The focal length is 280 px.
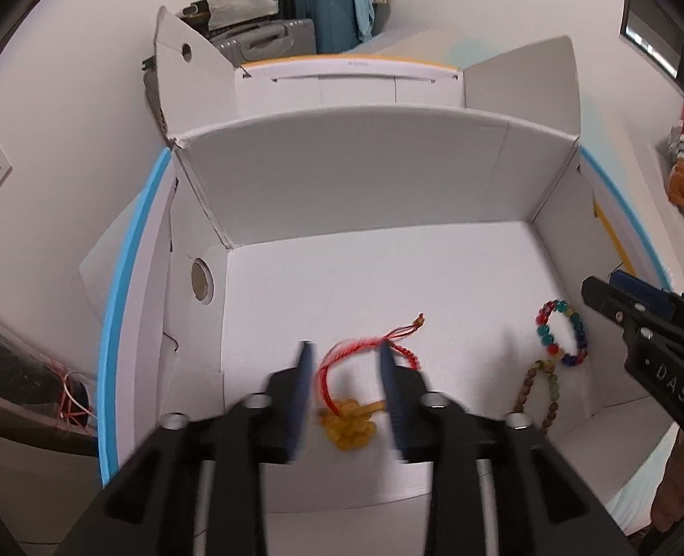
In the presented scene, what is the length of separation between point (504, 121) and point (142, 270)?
0.814ft

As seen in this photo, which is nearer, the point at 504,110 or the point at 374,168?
the point at 374,168

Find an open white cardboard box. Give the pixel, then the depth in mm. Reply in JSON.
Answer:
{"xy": [346, 204], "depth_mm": 219}

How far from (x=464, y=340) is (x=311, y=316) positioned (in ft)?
0.394

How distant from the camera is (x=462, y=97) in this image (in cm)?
33.9

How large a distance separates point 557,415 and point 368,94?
437 millimetres

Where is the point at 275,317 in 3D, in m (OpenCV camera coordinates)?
(-0.051, 0.031, 0.210)

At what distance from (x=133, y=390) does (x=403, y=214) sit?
0.232 metres

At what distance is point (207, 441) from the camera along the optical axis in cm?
6.4

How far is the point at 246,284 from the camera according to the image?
22.4 centimetres

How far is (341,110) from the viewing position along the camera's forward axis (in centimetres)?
14.8

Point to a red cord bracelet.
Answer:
(365, 344)

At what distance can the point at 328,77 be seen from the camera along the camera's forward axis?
12.35 inches

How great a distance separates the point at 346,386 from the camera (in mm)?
183

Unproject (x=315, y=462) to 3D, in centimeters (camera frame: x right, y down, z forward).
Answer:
(-1.8, 12.4, 15.7)

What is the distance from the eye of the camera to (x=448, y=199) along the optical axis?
0.738ft

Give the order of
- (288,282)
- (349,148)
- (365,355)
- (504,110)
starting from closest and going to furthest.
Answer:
(349,148) → (365,355) → (288,282) → (504,110)

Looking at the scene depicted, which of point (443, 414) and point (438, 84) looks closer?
point (443, 414)

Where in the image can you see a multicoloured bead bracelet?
(563,333)

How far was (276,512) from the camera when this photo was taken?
0.137 meters

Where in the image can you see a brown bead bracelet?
[540,393]
